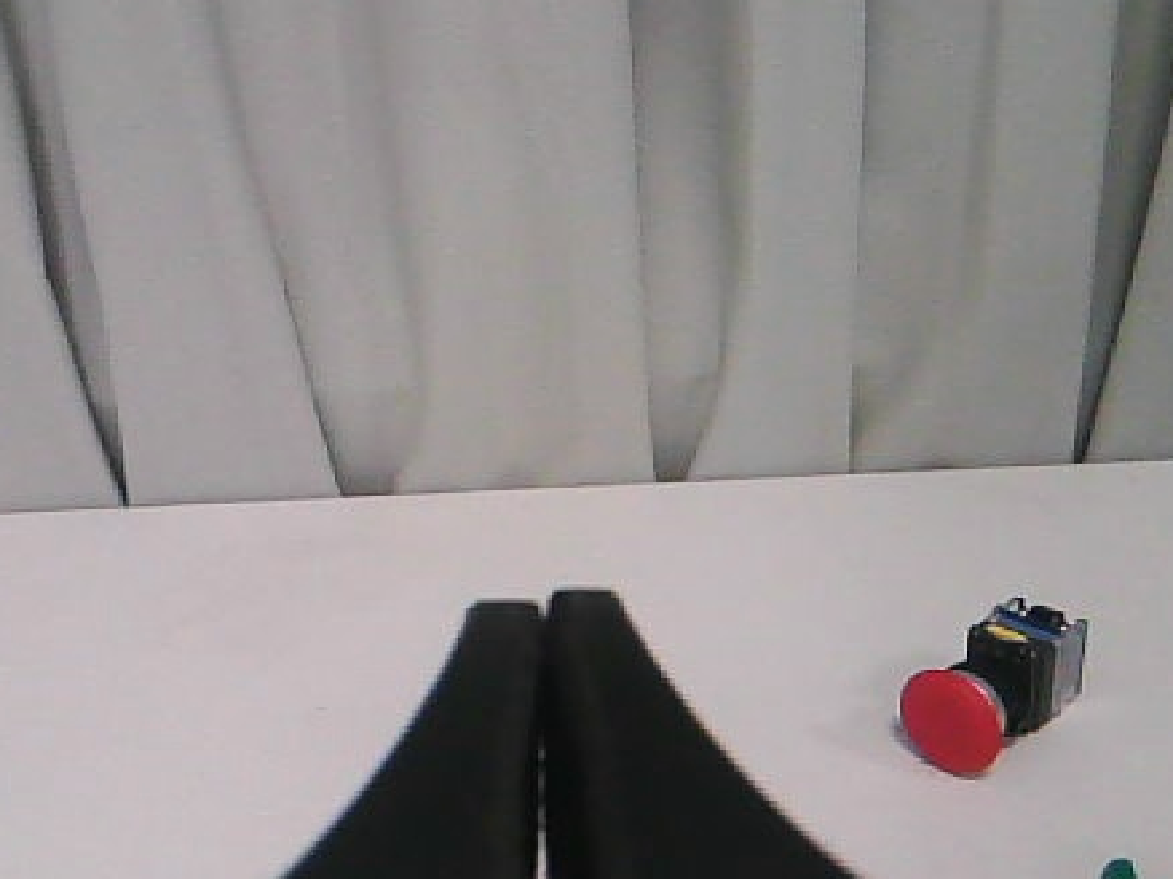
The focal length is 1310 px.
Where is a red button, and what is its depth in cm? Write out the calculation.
Pixel: (952, 714)
Endpoints: (952, 671), (952, 773)
Span in the image = 773 - 671 = 102 px
Real span ≈ 3.9 cm
Depth = focal length · real span / span in the image = 1310 · 3.9 / 102 = 50.1 cm
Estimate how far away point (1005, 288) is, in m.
0.680
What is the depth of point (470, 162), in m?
0.642
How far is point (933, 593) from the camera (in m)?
0.618
